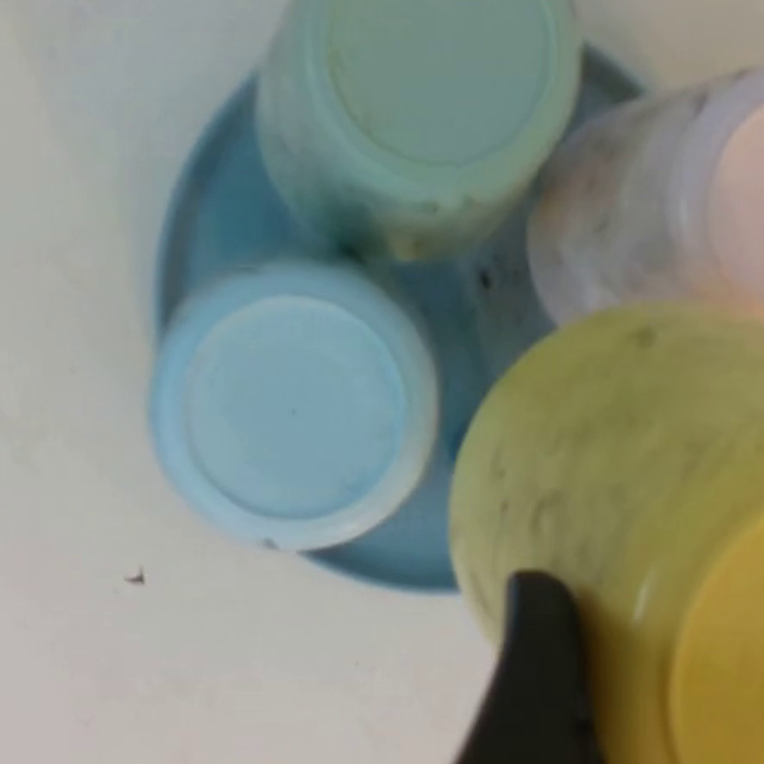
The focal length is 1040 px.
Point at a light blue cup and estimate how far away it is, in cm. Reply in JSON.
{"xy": [295, 385], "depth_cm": 21.1}
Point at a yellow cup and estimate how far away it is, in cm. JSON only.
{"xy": [751, 506], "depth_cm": 10.2}
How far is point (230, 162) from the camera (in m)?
0.34
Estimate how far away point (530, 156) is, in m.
0.21
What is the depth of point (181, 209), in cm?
34.4
